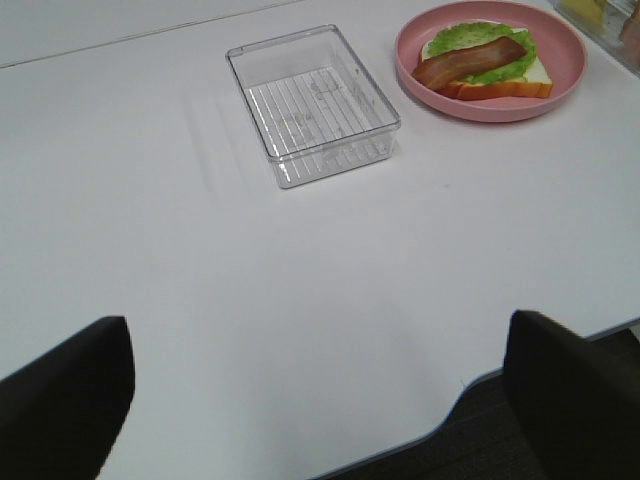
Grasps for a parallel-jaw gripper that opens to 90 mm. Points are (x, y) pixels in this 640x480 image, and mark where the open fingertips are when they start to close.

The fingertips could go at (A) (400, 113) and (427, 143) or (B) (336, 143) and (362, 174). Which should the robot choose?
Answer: B

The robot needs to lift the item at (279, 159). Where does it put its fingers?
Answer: [[246, 147], [271, 139]]

